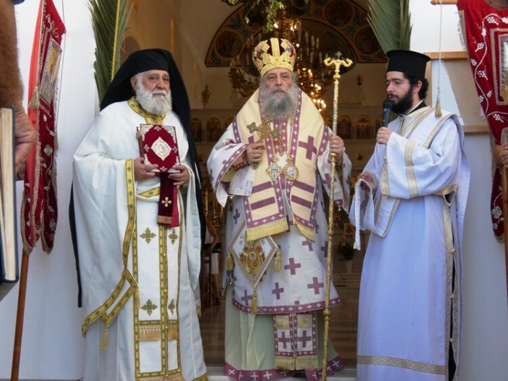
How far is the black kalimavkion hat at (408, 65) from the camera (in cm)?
403.0
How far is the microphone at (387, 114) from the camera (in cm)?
395.0
